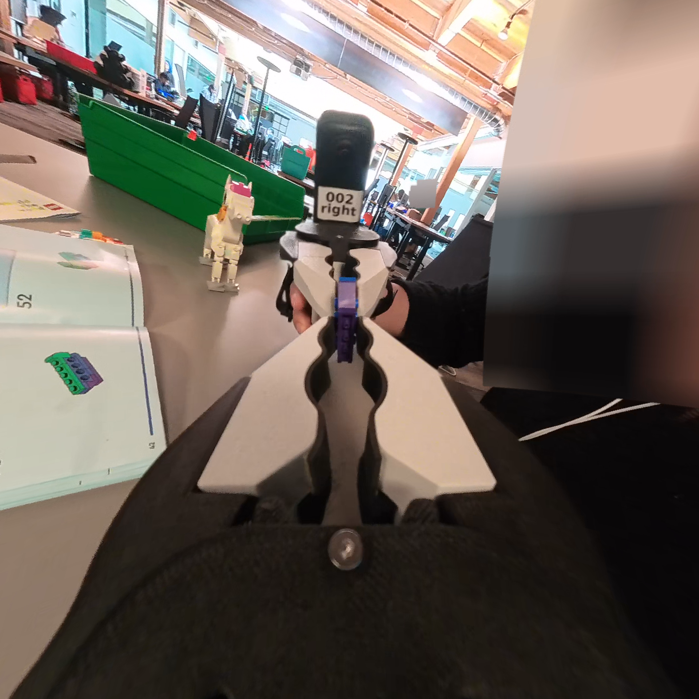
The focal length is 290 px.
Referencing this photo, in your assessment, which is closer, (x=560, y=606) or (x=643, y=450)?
(x=560, y=606)

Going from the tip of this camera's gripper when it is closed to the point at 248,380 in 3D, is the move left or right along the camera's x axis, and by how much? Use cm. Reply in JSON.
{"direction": "left", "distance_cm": 3.2}

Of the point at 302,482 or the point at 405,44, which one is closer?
the point at 302,482

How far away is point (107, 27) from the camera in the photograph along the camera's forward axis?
451.0 centimetres

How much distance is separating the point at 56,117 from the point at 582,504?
21.067ft

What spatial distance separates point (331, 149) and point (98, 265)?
0.666ft

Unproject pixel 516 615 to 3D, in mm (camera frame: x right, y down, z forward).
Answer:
(24, 39, 43)

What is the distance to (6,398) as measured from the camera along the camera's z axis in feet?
0.456

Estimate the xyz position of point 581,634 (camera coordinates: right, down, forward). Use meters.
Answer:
(0.033, 0.040, 0.041)

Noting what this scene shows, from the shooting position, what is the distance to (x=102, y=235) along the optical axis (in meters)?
0.298

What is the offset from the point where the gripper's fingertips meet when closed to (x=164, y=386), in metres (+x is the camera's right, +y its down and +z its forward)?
(-0.122, 0.040, 0.041)

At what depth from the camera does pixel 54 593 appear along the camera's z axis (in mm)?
103

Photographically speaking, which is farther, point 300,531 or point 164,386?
point 164,386

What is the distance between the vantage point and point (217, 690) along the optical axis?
0.037 m

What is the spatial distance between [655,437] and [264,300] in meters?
0.359

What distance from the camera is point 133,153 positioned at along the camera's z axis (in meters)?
0.424

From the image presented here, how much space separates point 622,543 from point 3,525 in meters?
0.306

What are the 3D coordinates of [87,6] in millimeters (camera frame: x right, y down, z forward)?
(-3837, -5026, 4295)

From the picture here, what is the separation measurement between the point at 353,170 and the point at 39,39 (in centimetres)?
596.2

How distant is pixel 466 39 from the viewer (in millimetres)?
4402

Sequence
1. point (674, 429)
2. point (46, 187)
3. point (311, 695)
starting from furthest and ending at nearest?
1. point (46, 187)
2. point (674, 429)
3. point (311, 695)

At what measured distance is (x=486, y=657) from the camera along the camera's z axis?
0.130 ft

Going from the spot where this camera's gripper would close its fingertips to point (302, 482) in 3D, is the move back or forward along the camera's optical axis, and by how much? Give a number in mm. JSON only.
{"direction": "back", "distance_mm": 83}

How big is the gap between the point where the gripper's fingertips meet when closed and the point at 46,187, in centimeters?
47.0

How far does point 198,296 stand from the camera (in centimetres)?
30.0

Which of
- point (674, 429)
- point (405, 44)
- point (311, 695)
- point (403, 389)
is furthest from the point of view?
point (405, 44)

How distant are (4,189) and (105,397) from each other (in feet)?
1.125
